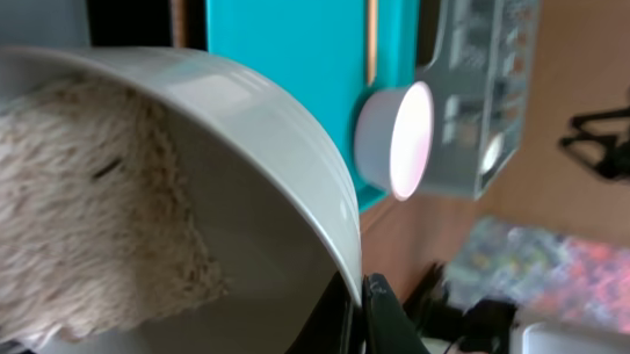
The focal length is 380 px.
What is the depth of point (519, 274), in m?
1.140
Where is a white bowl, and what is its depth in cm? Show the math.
Position in the image: (393, 137)
Edge pixels: (393, 89), (393, 195)
Span in the image = 195 - 89 = 106 px
True span ≈ 10.4 cm
Distance from the camera = focal length * true span / span in the image = 380 * 10.4 / 106 = 37.3 cm
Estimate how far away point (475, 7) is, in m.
0.458
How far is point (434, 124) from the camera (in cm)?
49.5
